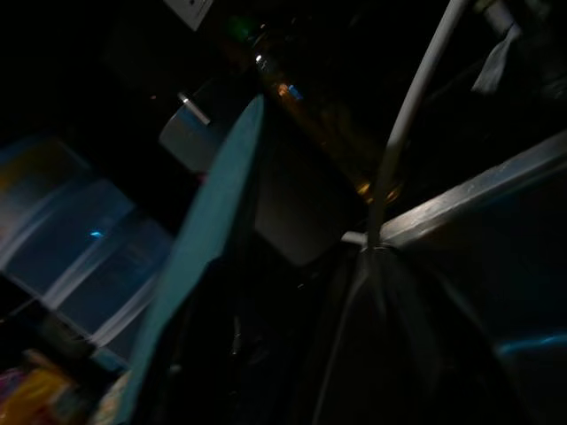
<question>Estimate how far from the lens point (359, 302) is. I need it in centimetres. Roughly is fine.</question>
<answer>41cm</answer>
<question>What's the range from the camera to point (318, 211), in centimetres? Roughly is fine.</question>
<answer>45cm</answer>
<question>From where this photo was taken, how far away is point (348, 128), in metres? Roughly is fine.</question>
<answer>0.42m</answer>
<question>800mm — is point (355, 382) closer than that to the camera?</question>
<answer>Yes</answer>
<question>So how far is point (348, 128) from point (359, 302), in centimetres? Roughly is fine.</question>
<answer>20cm</answer>
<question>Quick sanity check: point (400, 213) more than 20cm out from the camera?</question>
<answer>Yes</answer>
